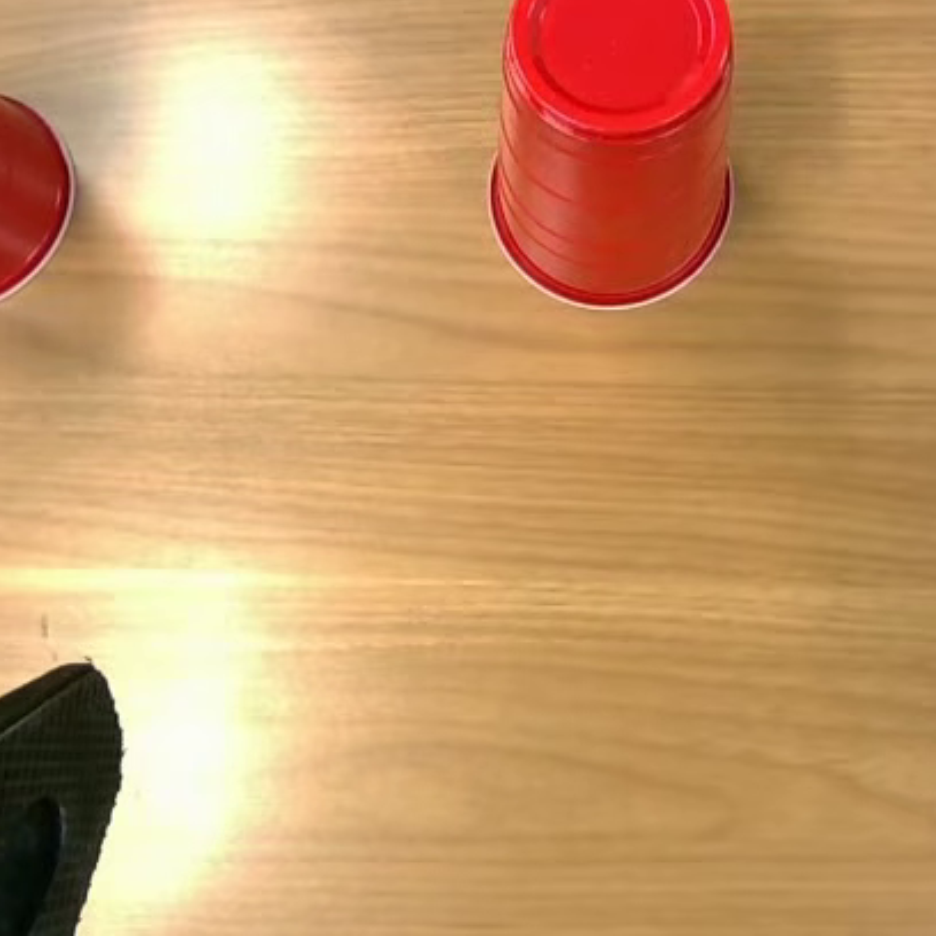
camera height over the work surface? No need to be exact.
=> 34 centimeters
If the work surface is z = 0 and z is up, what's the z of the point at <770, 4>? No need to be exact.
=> 0 centimeters
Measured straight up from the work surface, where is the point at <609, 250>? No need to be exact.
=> 4 centimeters
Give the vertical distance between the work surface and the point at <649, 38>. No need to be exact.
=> 11 centimeters
